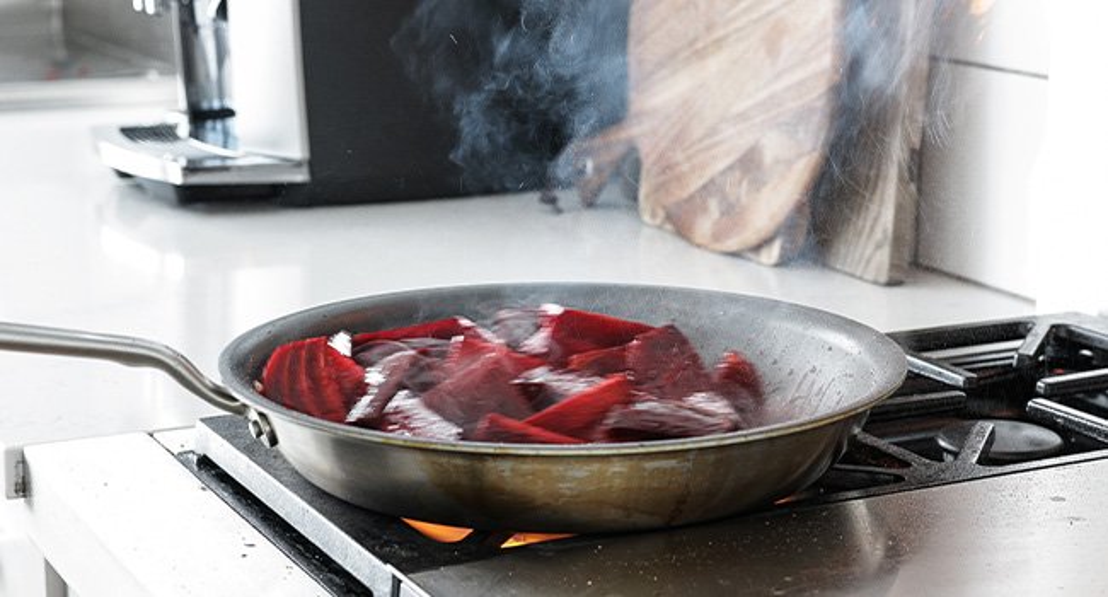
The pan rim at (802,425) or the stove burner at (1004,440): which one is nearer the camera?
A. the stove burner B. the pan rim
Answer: B
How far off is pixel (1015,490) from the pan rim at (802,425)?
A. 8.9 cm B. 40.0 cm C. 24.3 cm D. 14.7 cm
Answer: D
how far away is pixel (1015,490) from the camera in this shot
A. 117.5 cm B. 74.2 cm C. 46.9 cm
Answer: A
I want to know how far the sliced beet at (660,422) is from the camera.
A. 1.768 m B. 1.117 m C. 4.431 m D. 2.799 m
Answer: B
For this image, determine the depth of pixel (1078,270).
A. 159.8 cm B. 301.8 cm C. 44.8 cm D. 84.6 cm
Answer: A
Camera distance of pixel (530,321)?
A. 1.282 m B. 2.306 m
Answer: A
